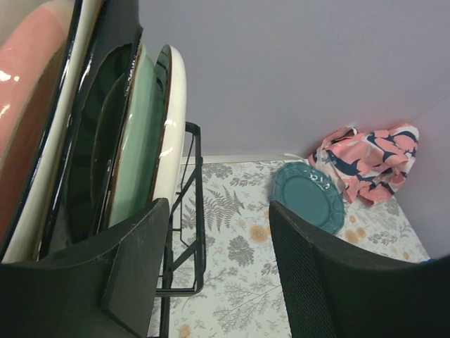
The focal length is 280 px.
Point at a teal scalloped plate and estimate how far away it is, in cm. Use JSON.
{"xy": [302, 188], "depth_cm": 69.3}
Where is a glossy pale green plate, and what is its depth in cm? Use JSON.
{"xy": [138, 154], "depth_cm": 15.6}
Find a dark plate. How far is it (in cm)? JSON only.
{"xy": [91, 144], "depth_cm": 13.0}
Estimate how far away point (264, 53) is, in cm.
44.7
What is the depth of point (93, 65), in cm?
12.4
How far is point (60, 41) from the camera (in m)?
0.125
